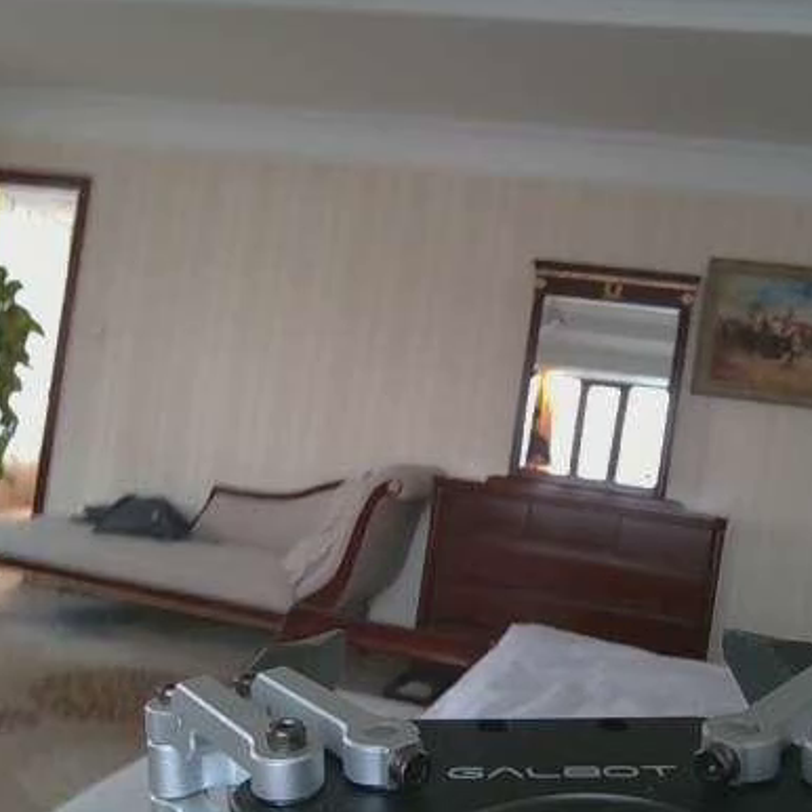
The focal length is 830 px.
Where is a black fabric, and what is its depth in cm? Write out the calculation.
Location: (139, 514)
Opposite edges: (85, 512), (188, 520)
Apparent span = √((188 - 85)² + (520 - 512)²) = 103 px
Real span ≈ 46.1 cm
Depth = focal length × real span / apparent span = 830 × 46.1 / 103 = 371.5 cm
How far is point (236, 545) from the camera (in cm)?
368.0
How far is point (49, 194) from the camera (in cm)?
415.8
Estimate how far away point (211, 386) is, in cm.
390.7
